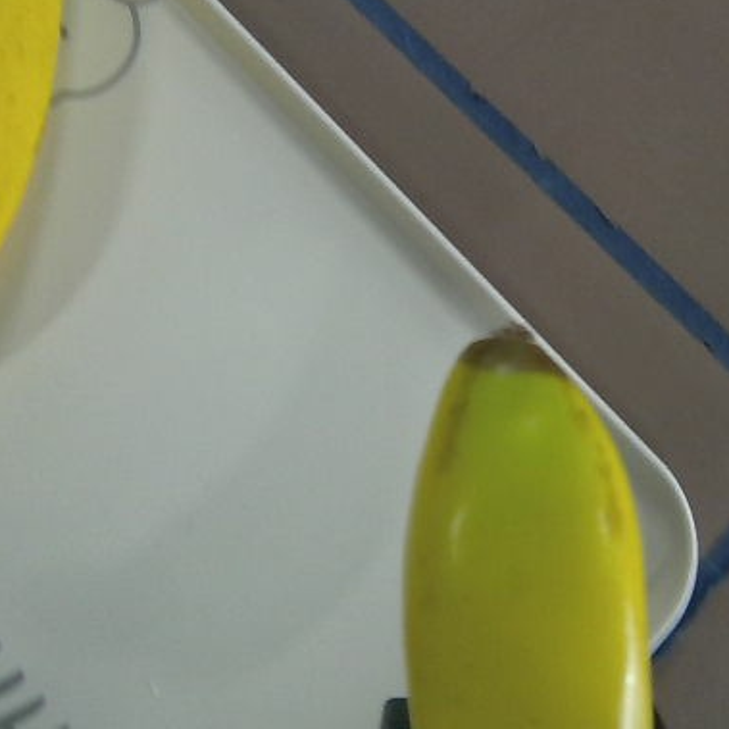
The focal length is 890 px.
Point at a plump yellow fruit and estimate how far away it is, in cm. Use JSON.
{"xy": [527, 631], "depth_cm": 11.4}
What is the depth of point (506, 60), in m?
0.326
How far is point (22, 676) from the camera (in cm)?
26.6
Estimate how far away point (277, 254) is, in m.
0.297
